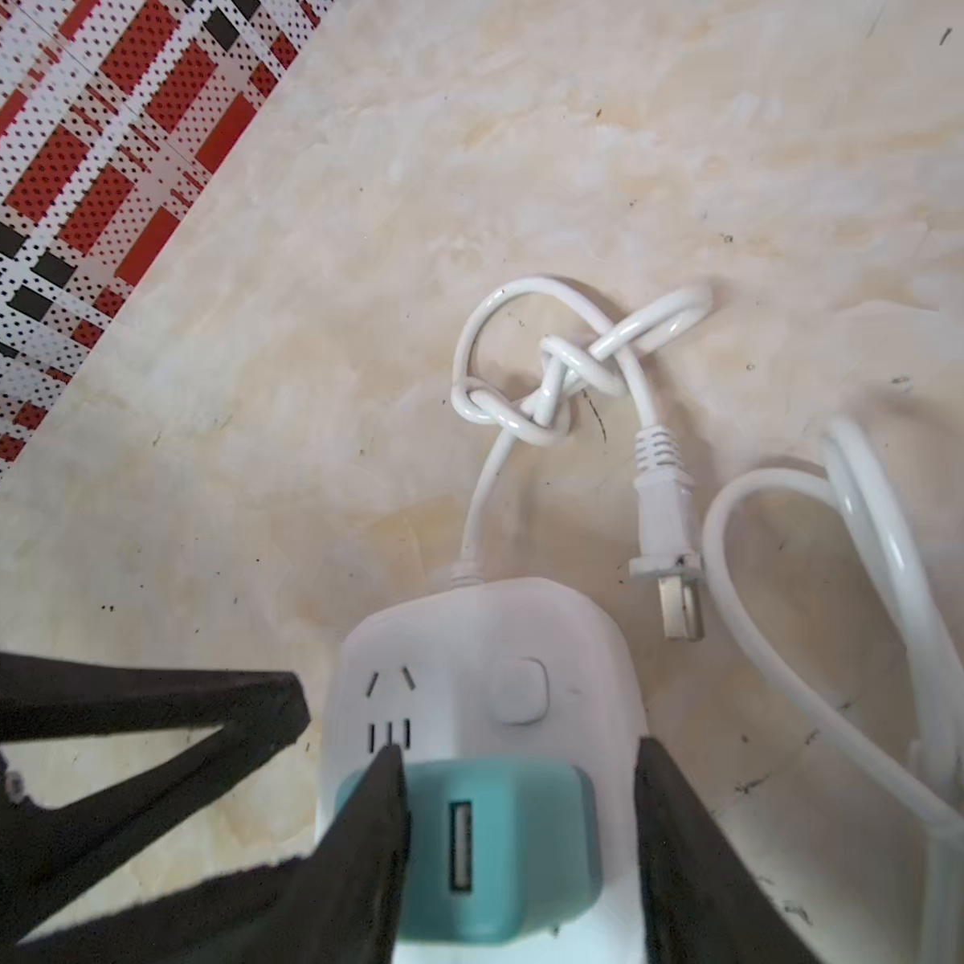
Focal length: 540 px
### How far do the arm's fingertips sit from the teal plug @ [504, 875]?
1.8 centimeters

